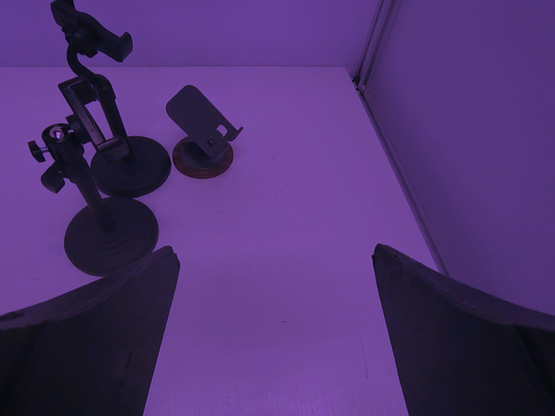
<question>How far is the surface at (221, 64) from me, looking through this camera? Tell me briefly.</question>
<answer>Roughly 67.5 centimetres from the viewpoint.</answer>
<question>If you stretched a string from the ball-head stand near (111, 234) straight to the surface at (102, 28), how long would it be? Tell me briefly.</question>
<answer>Straight line: 22.9 centimetres.</answer>
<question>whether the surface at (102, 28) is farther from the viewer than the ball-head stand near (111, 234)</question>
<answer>no</answer>
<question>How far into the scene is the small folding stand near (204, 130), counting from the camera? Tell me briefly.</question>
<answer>I'd say 46.7 centimetres.</answer>
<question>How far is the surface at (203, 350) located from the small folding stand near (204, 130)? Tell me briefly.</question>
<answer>Just about 28.3 centimetres.</answer>
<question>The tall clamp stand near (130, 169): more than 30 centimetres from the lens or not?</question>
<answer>yes</answer>
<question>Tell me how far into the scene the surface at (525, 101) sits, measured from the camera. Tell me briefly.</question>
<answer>Roughly 37.9 centimetres from the viewpoint.</answer>
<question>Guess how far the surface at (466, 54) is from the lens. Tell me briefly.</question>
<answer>45.5 centimetres or so.</answer>
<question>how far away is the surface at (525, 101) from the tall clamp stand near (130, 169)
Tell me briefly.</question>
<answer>I'd say 50.7 centimetres.</answer>
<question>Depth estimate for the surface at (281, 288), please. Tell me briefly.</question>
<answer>Roughly 42.0 centimetres.</answer>
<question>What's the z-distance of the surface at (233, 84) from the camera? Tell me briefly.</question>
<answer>Somewhere near 64.5 centimetres.</answer>
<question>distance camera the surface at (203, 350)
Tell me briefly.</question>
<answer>36.8 centimetres.</answer>
